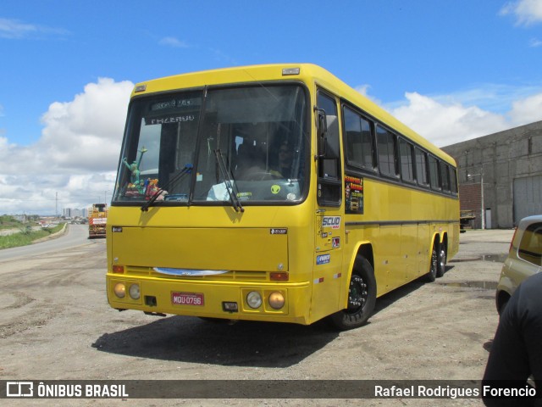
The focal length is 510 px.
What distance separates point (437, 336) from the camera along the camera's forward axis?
696 cm

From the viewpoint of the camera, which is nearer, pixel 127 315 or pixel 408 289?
pixel 127 315

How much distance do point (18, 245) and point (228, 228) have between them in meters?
42.9

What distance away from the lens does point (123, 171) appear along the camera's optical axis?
6547 millimetres

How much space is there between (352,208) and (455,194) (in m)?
10.4

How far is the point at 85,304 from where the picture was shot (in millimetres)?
10062

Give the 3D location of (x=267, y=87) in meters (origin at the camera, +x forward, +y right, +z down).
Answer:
(5.99, -0.04, -1.36)

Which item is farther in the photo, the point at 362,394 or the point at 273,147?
the point at 273,147

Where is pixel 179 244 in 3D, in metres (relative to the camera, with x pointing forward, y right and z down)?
(5.89, -1.05, 0.48)

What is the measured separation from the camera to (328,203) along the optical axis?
20.1ft

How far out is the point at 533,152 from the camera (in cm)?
4750

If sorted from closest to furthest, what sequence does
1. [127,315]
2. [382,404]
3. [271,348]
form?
[382,404], [271,348], [127,315]

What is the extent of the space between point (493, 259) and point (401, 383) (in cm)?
1531

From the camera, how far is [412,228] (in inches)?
401

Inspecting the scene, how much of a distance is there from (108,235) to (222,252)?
1.64 metres

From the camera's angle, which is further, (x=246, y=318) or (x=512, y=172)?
(x=512, y=172)

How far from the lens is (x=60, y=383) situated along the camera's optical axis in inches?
205

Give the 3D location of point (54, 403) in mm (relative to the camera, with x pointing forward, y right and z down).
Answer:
(4688, -1992, 1836)

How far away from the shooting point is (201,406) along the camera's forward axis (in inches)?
177

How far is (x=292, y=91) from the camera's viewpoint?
591 cm

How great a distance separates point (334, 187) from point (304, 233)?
3.43 feet

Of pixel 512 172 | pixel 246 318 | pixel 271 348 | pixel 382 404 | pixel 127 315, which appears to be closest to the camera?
pixel 382 404

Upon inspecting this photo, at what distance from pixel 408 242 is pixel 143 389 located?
21.1ft
